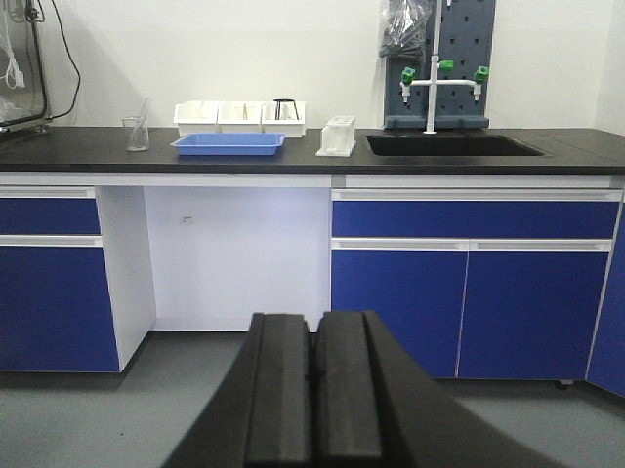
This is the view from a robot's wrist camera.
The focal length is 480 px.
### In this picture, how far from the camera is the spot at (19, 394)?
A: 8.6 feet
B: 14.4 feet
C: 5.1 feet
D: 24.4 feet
C

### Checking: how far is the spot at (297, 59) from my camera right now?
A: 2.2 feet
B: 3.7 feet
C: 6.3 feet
C

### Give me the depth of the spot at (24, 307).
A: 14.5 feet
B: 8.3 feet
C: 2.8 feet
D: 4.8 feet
D

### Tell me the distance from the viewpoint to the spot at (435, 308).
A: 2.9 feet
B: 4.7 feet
B

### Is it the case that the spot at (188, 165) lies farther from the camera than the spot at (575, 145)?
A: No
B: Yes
A

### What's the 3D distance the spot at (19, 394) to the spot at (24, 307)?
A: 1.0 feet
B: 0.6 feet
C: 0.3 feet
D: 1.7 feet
A

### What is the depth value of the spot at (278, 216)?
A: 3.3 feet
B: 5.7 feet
B

